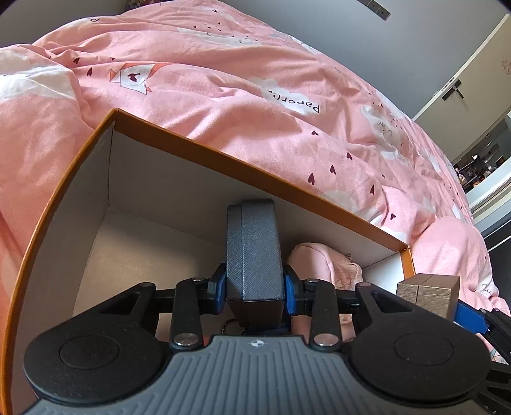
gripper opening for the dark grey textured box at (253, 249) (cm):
3.2
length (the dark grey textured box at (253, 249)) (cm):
9.0
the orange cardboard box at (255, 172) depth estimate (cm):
15.0
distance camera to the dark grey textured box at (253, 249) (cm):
14.0
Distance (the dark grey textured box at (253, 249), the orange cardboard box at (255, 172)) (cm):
4.8
